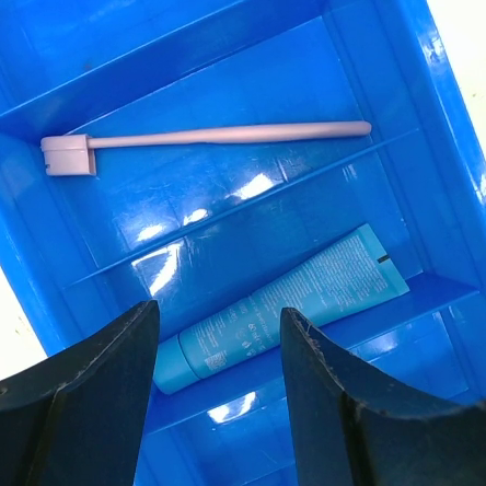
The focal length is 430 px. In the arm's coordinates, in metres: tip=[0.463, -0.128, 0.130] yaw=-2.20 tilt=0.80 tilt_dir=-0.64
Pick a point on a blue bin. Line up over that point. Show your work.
Blue bin: at (192, 227)
Going straight down, the gripper lands at: (224, 278)
Error right in the picture ≈ -0.019 m
Error up in the picture ≈ 0.031 m
Picture right, in the arm's axes = (cos(yaw), sin(yaw)) = (cos(-2.20), sin(-2.20)) = (-0.589, -0.808)
Picture up, in the arm's axes = (-sin(yaw), cos(yaw)) = (0.808, -0.589)
Move = error right × picture right + error up × picture up = -0.019 × (-0.589, -0.808) + 0.031 × (0.808, -0.589) = (0.036, -0.003) m
Goal = tip + move = (0.463, -0.128) + (0.036, -0.003) = (0.499, -0.131) m
Distance to move = √(0.036² + (-0.003)²) = 0.036 m
Lined up before the move (within 0.02 m)? 0.036 ≥ 0.02, so no
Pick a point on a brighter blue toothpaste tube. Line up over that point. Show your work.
Brighter blue toothpaste tube: at (349, 277)
Going straight down, the gripper lands at: (224, 278)
Error right in the picture ≈ 0.071 m
Error up in the picture ≈ 0.003 m
Picture right, in the arm's axes = (cos(yaw), sin(yaw)) = (cos(-2.20), sin(-2.20)) = (-0.589, -0.808)
Picture up, in the arm's axes = (-sin(yaw), cos(yaw)) = (0.808, -0.589)
Move = error right × picture right + error up × picture up = 0.071 × (-0.589, -0.808) + 0.003 × (0.808, -0.589) = (-0.039, -0.059) m
Goal = tip + move = (0.463, -0.128) + (-0.039, -0.059) = (0.424, -0.187) m
Distance to move = √((-0.039)² + (-0.059)²) = 0.071 m
Lined up before the move (within 0.02 m)? 0.071 ≥ 0.02, so no
